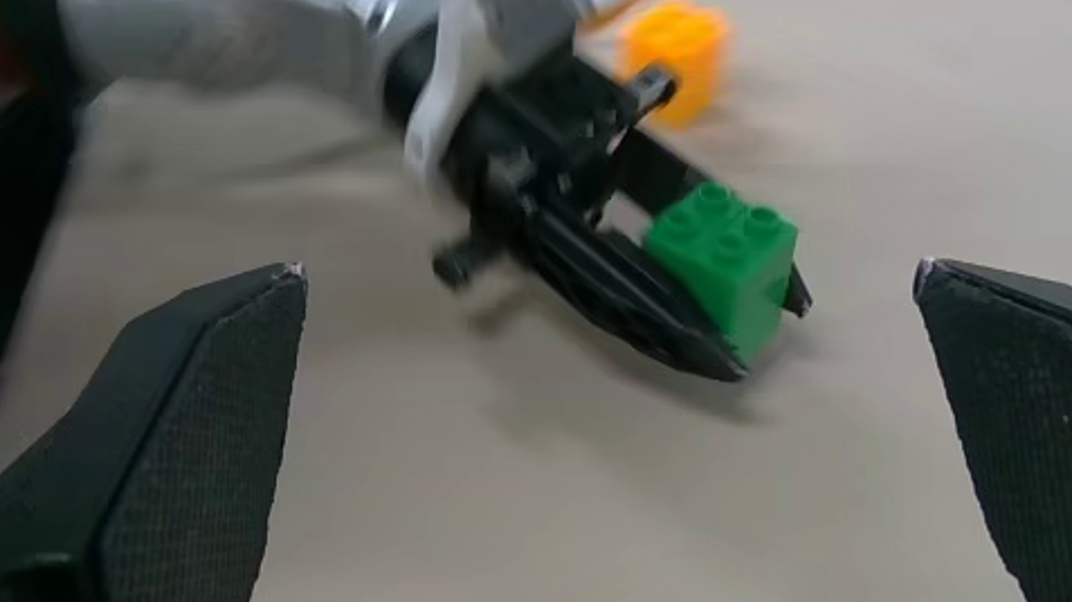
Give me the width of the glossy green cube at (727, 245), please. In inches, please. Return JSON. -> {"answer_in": 1.7}
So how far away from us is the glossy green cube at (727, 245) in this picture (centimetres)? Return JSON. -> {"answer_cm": 24.9}
